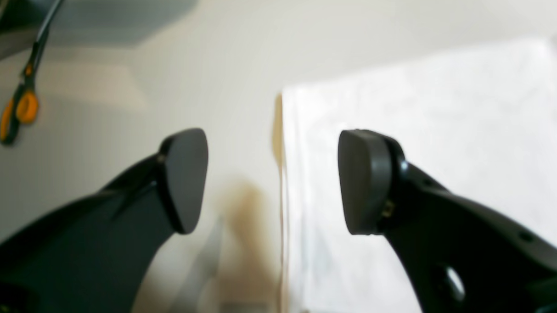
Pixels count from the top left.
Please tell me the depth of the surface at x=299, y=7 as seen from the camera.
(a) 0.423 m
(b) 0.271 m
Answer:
b
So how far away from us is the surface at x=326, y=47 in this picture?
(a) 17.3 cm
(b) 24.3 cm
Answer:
b
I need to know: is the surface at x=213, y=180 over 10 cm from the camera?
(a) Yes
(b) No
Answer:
a
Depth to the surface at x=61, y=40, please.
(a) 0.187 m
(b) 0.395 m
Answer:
b
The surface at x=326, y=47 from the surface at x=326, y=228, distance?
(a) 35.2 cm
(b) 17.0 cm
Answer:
b
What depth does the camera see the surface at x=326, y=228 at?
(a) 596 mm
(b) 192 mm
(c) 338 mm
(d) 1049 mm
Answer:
b
